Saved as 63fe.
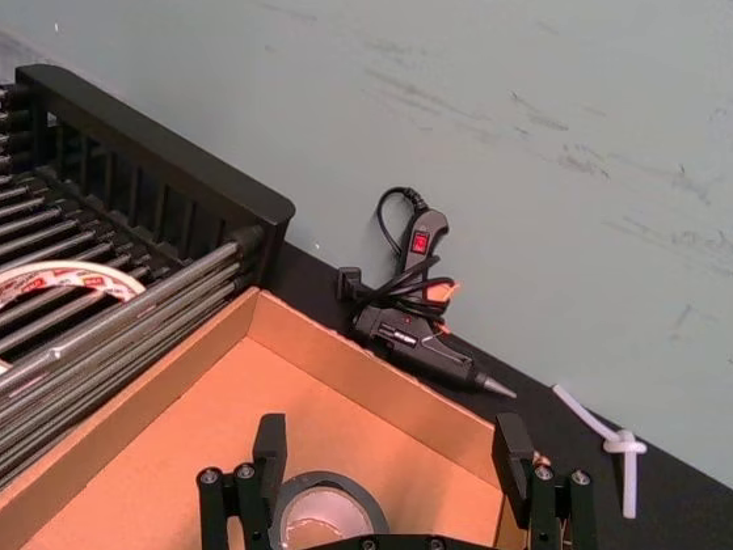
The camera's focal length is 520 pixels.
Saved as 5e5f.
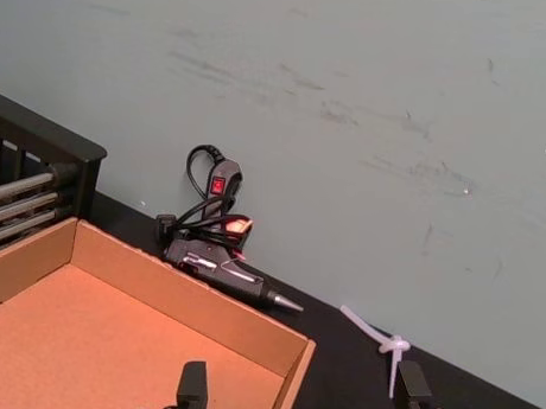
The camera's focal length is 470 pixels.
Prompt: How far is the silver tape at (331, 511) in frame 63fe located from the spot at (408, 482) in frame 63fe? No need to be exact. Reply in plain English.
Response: Roughly 6 cm.

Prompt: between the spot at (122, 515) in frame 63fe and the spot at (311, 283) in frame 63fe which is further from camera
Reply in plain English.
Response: I think the spot at (311, 283) in frame 63fe.

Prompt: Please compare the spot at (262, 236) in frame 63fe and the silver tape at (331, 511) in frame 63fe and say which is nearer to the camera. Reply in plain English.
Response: The closer one is the silver tape at (331, 511) in frame 63fe.

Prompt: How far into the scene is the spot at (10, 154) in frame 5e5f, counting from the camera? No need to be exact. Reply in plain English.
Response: The depth is 38 cm.

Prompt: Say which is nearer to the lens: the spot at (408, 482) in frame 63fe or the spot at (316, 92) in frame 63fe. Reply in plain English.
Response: The spot at (408, 482) in frame 63fe, I think.

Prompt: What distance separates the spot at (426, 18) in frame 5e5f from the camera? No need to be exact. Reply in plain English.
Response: About 34 cm.

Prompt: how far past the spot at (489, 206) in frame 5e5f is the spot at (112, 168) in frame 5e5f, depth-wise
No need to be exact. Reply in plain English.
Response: Looks like 11 cm.

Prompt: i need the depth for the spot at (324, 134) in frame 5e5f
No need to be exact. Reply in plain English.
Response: 39 cm or so.

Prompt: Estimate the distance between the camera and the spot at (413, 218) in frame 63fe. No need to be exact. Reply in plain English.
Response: Somewhere near 36 cm.

